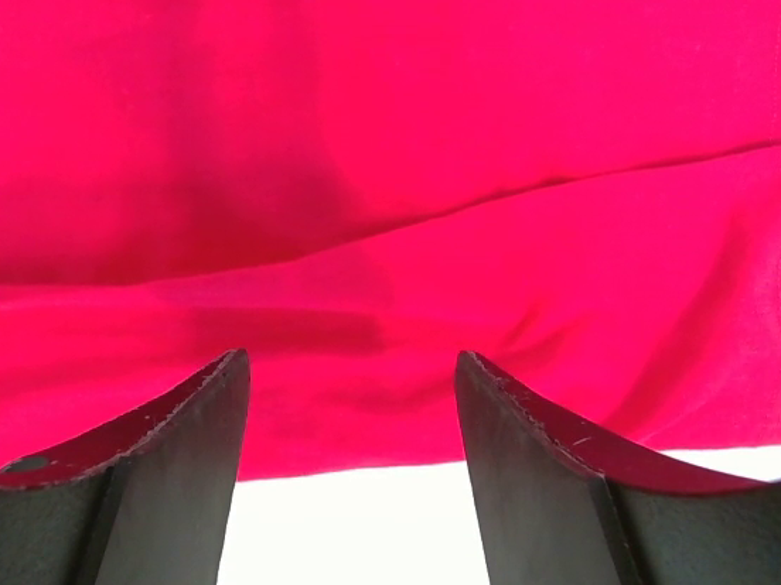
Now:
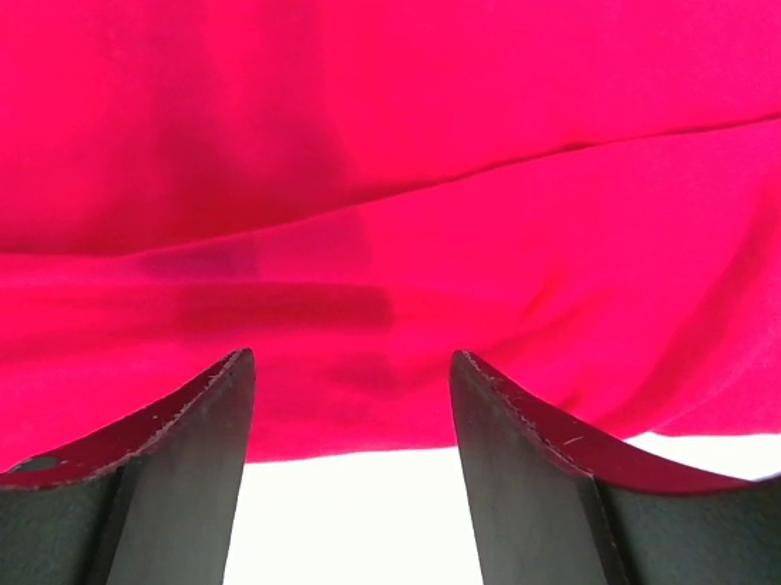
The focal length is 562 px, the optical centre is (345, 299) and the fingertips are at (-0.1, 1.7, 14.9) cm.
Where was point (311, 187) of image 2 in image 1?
[313, 223]
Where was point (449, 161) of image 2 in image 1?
[441, 197]
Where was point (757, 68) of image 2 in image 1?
[724, 107]
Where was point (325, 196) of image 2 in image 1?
[326, 232]
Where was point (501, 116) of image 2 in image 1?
[489, 154]
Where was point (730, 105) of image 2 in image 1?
[701, 140]
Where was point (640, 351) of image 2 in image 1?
[621, 370]
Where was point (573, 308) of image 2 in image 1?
[558, 331]
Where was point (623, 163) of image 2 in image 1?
[604, 195]
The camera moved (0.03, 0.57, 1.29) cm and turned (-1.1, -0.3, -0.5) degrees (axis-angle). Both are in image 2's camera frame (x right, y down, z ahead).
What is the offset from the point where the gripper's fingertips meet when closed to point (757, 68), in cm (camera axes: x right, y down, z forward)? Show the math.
In image 1: (724, 107)
Lens distortion: small
Corrected for the turn = (724, 107) rotated by (1.1, 0.3, 0.5) degrees = (733, 98)
Parallax in y = 98 − 68 = 30 px
Pixels from centre = 98 − 299 = -201 px
Depth = (focal length × move down − pixels from centre × move ahead) ÷ parallax = (562 × 0.57 − (-201) × 1.29) ÷ 30 = (320.34 − (-259.29)) ÷ 30 = 579.63 ÷ 30 = 19.3 cm
Right of the camera ≈ 14.5 cm
Down from the camera ≈ -8.1 cm
Offset = (right, down, depth) − fingertips = (14.5, -8.1, 19.3) − (-0.1, 1.7, 14.9) = (14.6, -9.8, 4.4) cm
Is that point where the fingertips would close? no
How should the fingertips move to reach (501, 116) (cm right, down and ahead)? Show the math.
In image 1: (489, 154)
Lens distortion: small
Corrected for the turn = (489, 154) rotated by (1.1, 0.3, 0.5) degrees = (494, 144)
Parallax in y = 144 − 116 = 28 px
Pixels from centre = 144 − 299 = -155 px
Depth = (focal length × move down − pixels from centre × move ahead) ÷ parallax = (562 × 0.57 − (-155) × 1.29) ÷ 28 = (320.34 − (-199.95)) ÷ 28 = 520.29 ÷ 28 = 18.6 cm
Right of the camera = (x − centre x) × depth ÷ focal length = (501 − 345) × 18.6 ÷ 562 = 5.2 cm
Down from the camera = (y − centre y) × depth ÷ focal length = (116 − 299) × 18.6 ÷ 562 = -6.1 cm
Offset = (right, down, depth) − fingertips = (5.2, -6.1, 18.6) − (-0.1, 1.7, 14.9) = (5.3, -7.8, 3.7) cm
Is that point where the fingertips would close? no
